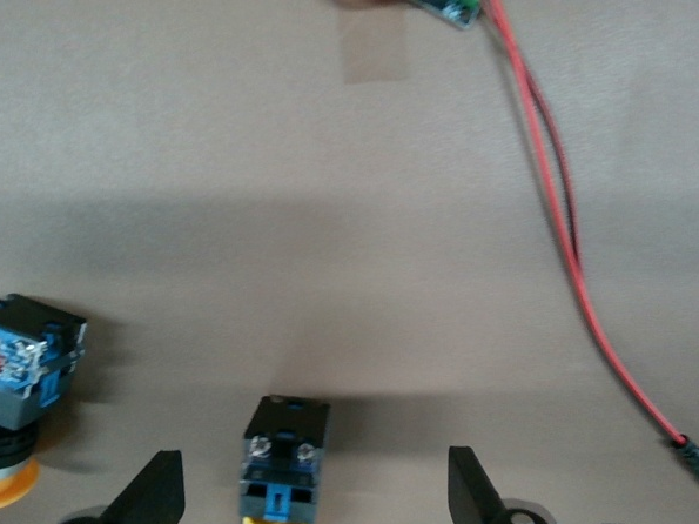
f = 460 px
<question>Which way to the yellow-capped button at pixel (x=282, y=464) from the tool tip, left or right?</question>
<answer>Pretty sure it's left.</answer>
